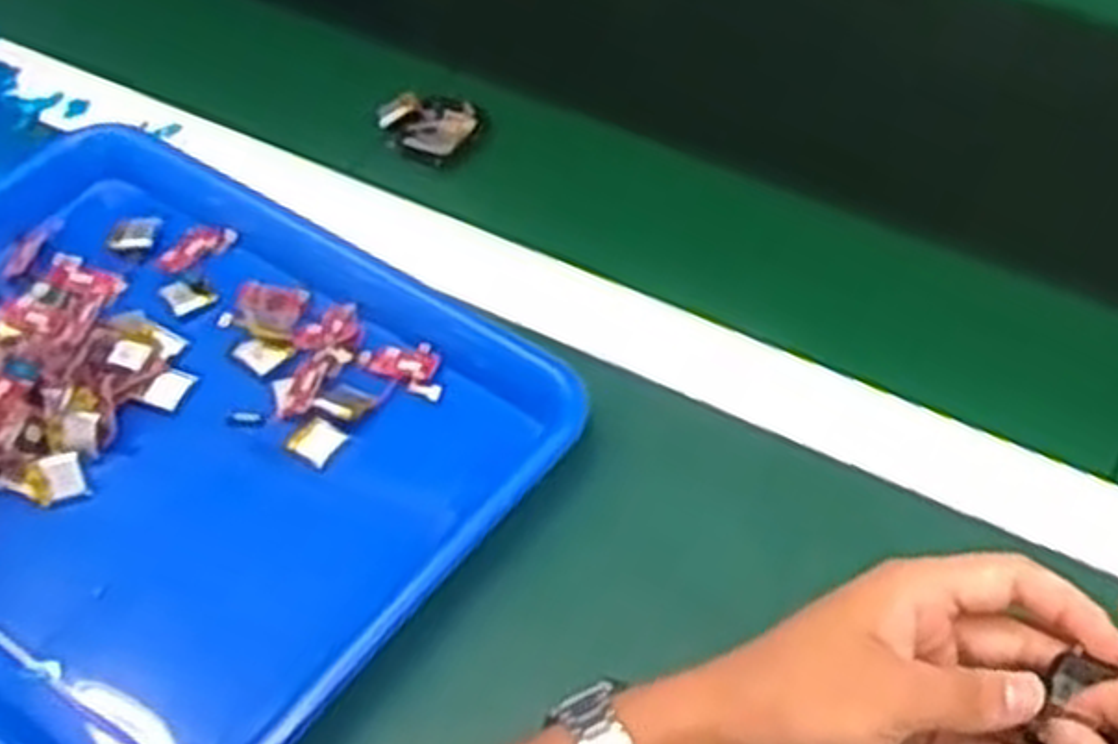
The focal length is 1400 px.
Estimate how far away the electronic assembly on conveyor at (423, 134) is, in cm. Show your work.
Endpoints: (375, 119), (483, 129)
True size ≈ 5.7 cm
Apparent size = √((483 - 375)² + (129 - 119)²) = 108 px
Distance from the camera = focal length × true size / apparent size = 1400 × 5.7 / 108 = 73.9 cm
